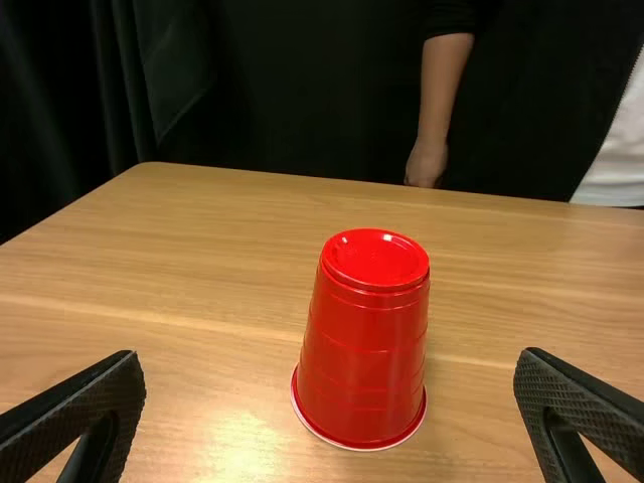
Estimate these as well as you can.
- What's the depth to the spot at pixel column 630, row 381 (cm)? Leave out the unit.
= 29.7
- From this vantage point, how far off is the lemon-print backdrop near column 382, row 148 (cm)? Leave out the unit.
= can't see any lemon-print backdrop
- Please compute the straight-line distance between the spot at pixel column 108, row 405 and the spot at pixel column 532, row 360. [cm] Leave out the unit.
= 7.9
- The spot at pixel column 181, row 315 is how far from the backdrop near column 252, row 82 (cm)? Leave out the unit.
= 48.3
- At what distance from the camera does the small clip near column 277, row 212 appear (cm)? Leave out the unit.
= small clip not visible
